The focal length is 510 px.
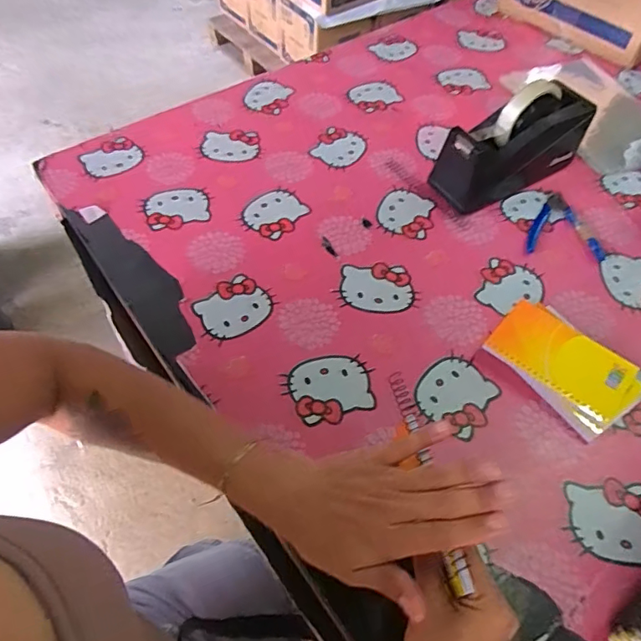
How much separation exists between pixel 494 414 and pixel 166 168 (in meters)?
0.528

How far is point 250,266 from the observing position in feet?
1.976

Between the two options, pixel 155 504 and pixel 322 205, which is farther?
pixel 155 504

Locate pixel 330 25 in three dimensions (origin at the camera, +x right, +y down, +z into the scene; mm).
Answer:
(40, -1233, 2145)

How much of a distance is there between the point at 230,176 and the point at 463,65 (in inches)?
19.27

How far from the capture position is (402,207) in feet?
2.197

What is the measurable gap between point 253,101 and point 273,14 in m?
1.828

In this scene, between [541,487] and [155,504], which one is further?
[155,504]

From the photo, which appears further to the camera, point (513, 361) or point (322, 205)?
point (322, 205)

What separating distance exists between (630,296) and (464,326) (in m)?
0.208

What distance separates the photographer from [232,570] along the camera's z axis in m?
0.604

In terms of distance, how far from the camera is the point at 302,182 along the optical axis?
27.28 inches

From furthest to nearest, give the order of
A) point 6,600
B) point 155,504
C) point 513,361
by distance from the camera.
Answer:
point 155,504 > point 513,361 > point 6,600

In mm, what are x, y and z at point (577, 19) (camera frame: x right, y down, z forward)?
(455, -532, 907)

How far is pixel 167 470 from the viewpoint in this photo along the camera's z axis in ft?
4.497

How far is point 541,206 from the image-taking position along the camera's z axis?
0.675 meters

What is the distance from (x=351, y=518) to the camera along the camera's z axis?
367 mm

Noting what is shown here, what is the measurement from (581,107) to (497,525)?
0.559 meters

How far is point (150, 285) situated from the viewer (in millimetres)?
595

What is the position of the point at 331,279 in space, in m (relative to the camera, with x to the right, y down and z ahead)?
(0.013, -0.047, 0.596)

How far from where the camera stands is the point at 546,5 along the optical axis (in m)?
0.940

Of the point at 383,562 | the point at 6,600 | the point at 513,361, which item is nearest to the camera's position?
the point at 6,600

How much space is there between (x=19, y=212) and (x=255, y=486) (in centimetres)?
200.1
